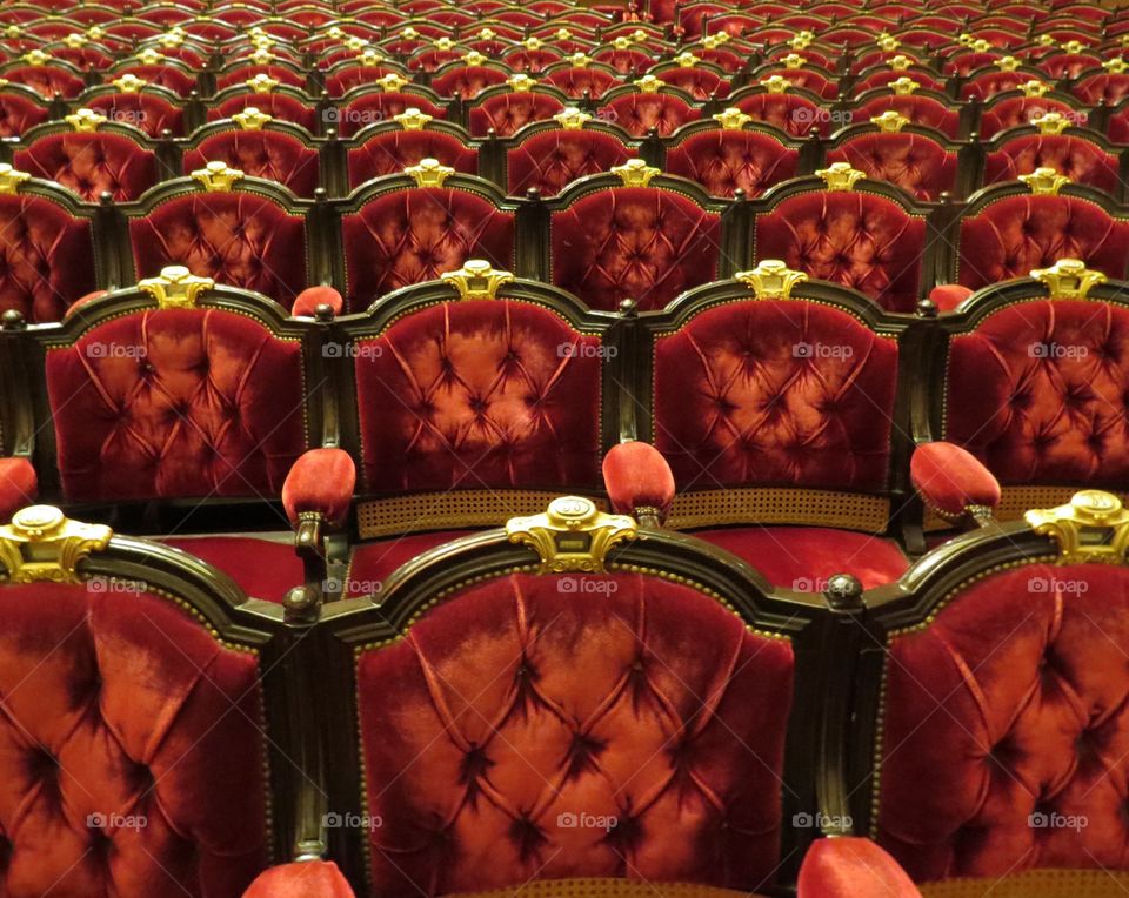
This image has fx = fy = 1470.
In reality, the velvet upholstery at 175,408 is 0.41 meters wide.
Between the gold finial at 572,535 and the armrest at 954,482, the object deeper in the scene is the armrest.
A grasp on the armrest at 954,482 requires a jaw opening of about 0.11 meters.
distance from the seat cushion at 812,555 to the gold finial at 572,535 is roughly 0.81 meters
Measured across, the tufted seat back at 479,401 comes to 0.40 meters.
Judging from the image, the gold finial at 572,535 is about 0.15 meters long.
